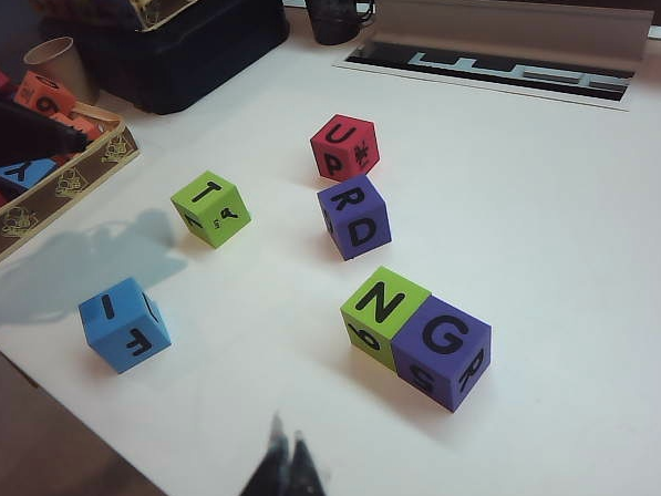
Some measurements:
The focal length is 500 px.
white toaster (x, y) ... no white toaster in this image
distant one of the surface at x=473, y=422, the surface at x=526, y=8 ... the surface at x=526, y=8
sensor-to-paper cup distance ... 75 cm
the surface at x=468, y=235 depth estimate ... 47 cm
